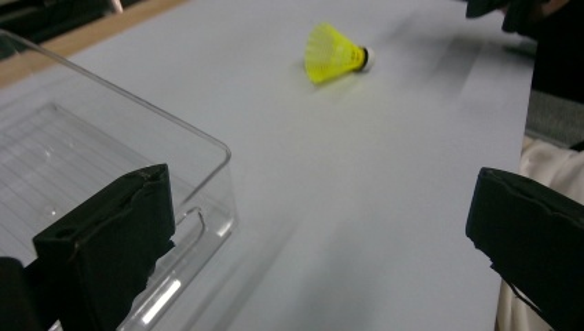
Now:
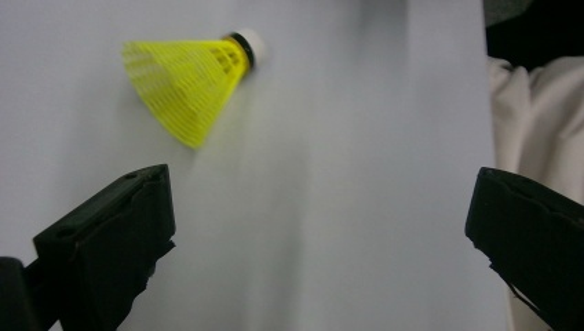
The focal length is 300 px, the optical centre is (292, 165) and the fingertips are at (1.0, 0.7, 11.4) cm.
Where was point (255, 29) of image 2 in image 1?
[374, 50]
